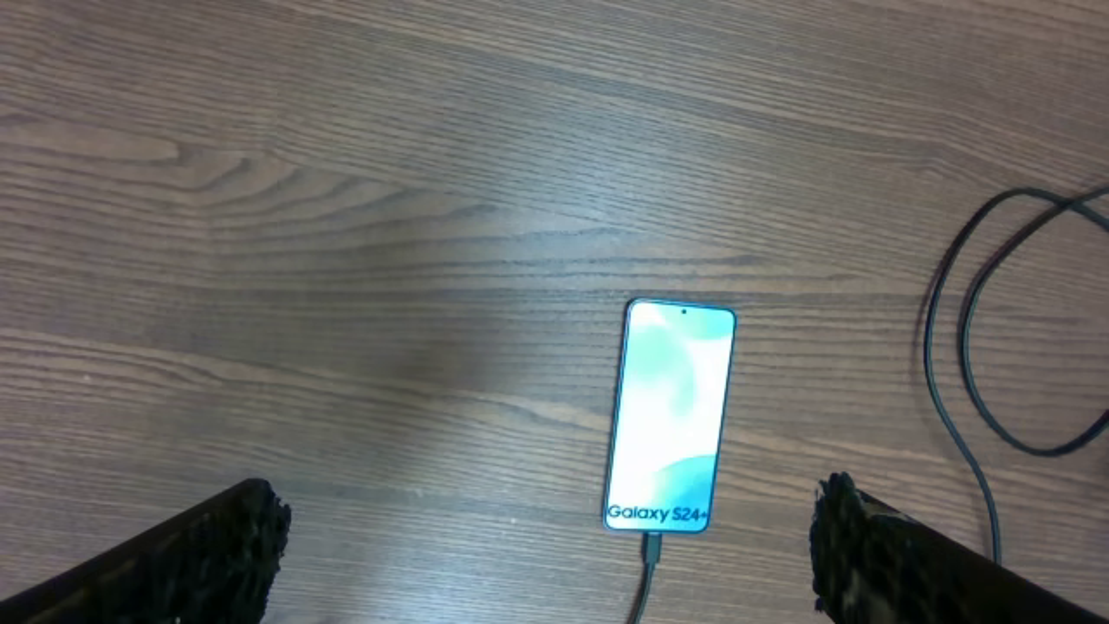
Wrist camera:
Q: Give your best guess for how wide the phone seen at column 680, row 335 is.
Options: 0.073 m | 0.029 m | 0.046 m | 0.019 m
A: 0.073 m
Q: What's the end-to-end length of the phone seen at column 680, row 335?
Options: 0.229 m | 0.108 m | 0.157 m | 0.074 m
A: 0.157 m
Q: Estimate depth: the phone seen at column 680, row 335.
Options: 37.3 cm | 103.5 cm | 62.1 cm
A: 37.3 cm
